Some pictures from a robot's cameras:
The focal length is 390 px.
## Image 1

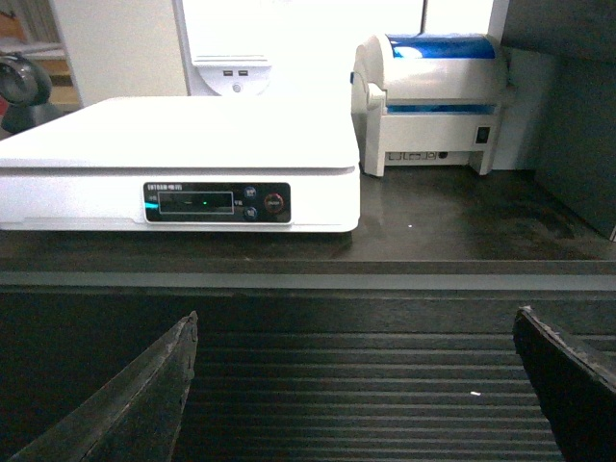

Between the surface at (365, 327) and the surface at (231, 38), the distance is 465 mm.
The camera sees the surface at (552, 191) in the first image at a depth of 477 mm.
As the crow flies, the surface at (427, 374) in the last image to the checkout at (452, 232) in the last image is 157 mm.
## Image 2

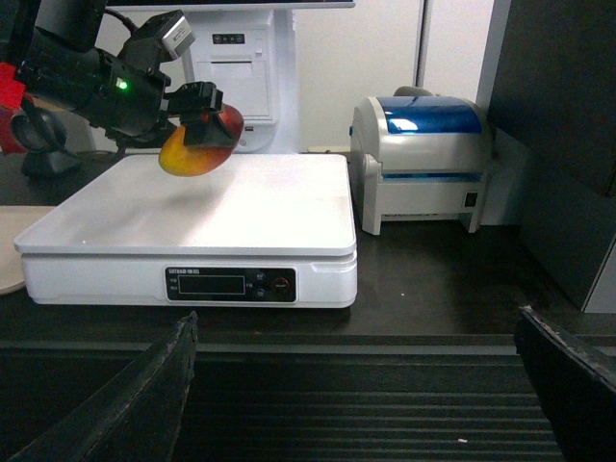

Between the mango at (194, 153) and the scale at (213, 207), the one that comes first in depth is the mango.
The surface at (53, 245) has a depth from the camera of 390 mm.
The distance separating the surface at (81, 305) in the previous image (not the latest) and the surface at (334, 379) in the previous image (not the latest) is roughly 270 mm.
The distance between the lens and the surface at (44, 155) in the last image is 775 mm.
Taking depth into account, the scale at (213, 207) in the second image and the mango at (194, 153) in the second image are 87 mm apart.
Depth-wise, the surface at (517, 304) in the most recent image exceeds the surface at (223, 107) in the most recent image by 84 mm.
